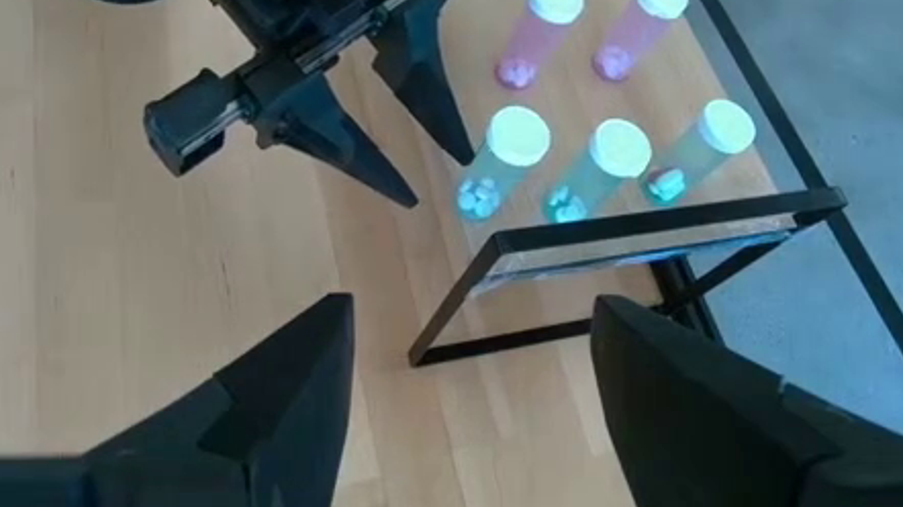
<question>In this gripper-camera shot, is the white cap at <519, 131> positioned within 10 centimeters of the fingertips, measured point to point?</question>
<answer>No</answer>
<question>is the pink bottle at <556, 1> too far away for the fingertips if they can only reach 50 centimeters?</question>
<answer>No</answer>
